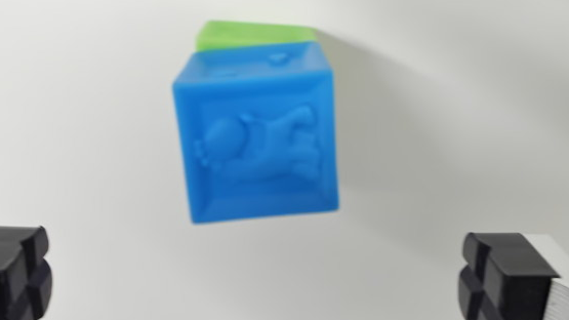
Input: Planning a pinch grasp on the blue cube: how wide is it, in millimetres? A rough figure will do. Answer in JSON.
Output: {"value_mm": 52}
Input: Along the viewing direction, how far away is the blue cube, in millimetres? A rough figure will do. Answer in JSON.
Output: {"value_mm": 177}
